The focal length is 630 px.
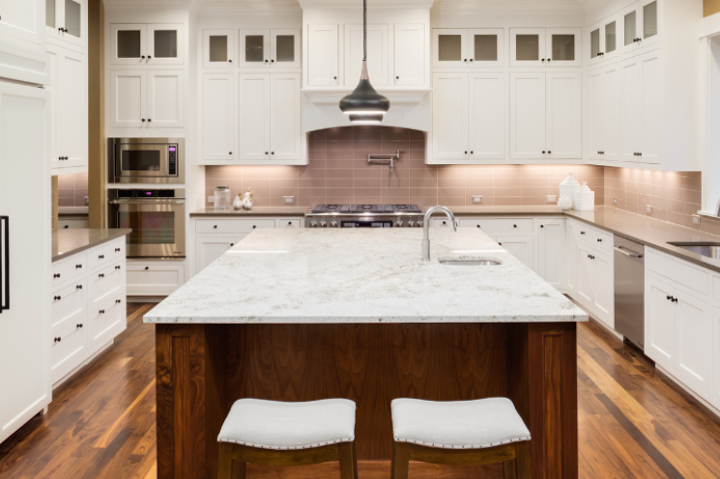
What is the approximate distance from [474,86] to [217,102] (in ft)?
7.90

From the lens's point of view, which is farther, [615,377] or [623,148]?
[623,148]

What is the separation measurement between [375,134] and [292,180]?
36.8 inches

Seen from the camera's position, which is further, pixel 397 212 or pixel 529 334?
pixel 397 212

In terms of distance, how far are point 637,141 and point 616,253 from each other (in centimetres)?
90

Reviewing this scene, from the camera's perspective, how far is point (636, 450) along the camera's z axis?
302 cm

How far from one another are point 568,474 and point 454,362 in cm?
59

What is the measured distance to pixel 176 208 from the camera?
226 inches

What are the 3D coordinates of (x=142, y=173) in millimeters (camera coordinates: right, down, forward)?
(-1914, -598, 5661)

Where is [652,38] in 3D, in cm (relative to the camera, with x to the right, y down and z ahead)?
(214, -147, 435)

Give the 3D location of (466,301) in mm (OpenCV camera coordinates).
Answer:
(391, 224, 2308)

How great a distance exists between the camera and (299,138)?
5.88 meters

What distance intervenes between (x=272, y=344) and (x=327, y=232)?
1682 millimetres

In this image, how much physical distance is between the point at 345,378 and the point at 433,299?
1.91 feet

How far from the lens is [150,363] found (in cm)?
439

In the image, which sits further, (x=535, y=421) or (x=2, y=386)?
(x=2, y=386)

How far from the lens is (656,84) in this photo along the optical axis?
14.1ft

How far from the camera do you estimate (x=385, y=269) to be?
115 inches

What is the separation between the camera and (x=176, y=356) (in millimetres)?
2370

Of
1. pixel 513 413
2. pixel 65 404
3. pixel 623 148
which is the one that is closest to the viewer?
pixel 513 413

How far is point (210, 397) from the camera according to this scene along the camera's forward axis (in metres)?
2.44

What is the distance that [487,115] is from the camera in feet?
19.1

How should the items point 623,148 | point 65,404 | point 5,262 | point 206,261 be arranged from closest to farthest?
point 5,262 → point 65,404 → point 623,148 → point 206,261
